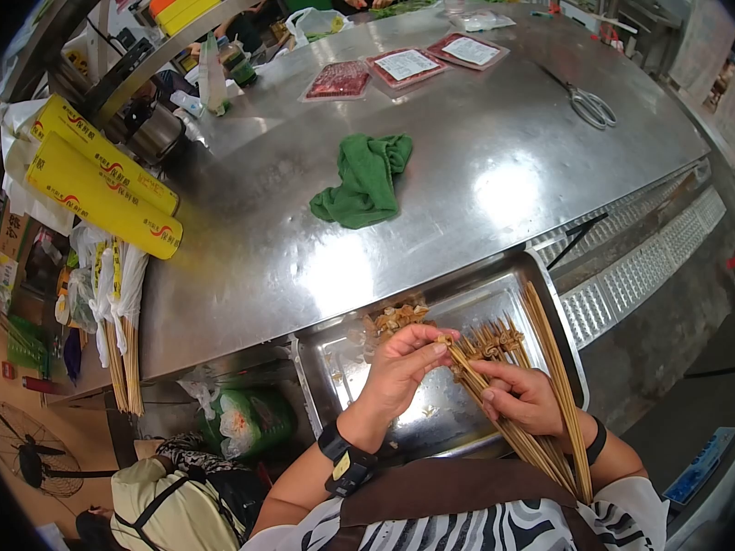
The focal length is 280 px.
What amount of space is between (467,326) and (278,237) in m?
0.314

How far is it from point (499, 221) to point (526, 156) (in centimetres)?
12.8

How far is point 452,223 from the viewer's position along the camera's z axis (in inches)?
13.78

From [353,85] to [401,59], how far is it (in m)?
0.126

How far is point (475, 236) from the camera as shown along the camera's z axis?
33.7cm

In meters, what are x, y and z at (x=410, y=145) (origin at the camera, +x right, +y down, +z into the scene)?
(0.064, -0.198, 0.394)

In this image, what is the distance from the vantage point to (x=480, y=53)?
1.450ft

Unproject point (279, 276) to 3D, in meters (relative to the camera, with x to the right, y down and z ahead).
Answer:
(-0.124, 0.002, 0.389)

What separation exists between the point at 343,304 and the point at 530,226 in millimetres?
263

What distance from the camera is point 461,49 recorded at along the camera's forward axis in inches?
17.80

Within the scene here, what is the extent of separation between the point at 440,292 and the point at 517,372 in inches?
7.46

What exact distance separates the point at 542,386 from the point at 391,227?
0.269 m

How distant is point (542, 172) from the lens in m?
0.336

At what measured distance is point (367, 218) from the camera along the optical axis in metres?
0.375

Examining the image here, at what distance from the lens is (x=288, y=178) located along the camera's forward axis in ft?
1.461

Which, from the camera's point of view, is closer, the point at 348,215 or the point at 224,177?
the point at 348,215

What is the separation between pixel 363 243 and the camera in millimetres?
374

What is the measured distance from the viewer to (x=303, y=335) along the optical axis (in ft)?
1.378

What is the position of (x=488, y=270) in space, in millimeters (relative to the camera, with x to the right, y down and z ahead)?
(184, -6, 403)
